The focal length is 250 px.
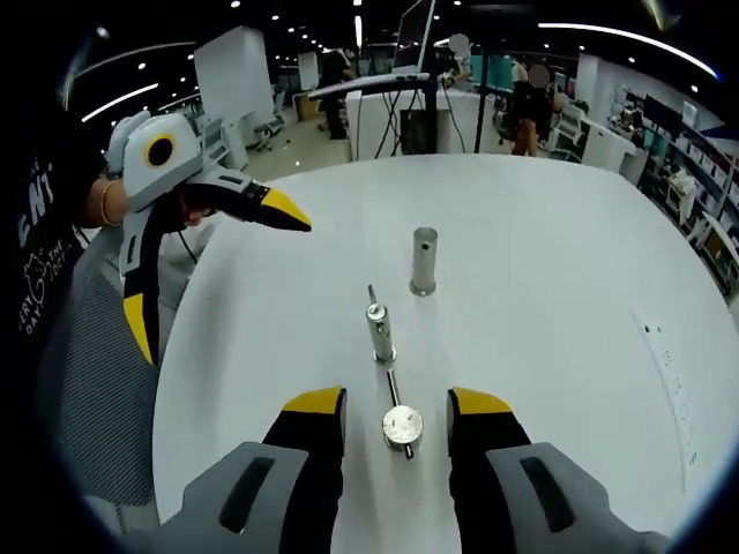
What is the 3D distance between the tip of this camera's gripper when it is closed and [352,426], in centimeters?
6.1

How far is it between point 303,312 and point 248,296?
0.254ft

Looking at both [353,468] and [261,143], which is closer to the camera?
[353,468]

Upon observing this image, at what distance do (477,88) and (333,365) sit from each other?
188.0 centimetres

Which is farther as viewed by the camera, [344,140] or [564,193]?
[344,140]

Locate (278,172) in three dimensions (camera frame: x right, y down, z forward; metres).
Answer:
(-1.215, -1.258, 2.424)

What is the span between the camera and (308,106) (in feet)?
12.211

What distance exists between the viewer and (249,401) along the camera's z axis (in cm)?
16.8

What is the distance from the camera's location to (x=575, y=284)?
8.74 inches

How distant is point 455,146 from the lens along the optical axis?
5.647ft

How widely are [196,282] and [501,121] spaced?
232.7cm

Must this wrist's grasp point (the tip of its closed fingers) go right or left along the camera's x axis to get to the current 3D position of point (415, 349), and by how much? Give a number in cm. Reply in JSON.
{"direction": "right", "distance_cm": 2.1}

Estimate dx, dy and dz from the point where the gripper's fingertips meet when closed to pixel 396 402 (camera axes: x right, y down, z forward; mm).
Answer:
(5, 26, 38)

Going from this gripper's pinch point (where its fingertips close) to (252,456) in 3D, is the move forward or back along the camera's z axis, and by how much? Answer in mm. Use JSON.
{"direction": "back", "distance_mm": 74}

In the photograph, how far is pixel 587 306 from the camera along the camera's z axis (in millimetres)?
201

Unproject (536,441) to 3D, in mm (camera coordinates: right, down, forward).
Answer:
(116, 122, 130)

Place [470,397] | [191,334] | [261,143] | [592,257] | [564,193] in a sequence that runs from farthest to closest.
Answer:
[261,143], [564,193], [592,257], [191,334], [470,397]

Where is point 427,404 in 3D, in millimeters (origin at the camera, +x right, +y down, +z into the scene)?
(32, 91, 164)

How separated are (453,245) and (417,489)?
24.7cm

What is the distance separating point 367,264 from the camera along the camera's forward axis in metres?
0.263

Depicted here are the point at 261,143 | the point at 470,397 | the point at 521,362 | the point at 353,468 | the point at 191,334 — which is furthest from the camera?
the point at 261,143

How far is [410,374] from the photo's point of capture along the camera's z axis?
181 millimetres

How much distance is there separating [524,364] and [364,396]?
135 mm

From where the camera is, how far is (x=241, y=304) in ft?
0.782

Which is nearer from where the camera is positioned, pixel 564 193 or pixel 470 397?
pixel 470 397

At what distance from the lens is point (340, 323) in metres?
0.216

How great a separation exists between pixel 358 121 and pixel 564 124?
2918 mm
